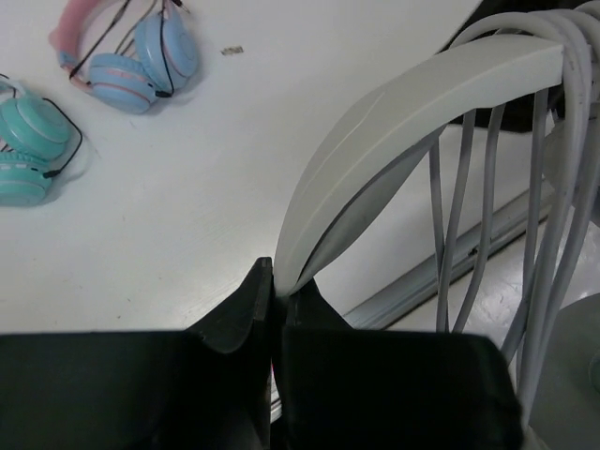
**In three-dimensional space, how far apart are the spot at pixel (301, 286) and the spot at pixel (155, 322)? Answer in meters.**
0.432 meters

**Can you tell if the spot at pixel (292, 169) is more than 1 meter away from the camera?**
no

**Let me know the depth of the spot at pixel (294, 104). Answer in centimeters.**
49.8 centimeters

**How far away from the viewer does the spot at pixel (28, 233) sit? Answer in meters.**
0.512 meters

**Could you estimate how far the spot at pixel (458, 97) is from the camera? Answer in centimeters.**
8.6 centimeters

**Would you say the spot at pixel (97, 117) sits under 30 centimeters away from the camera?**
no

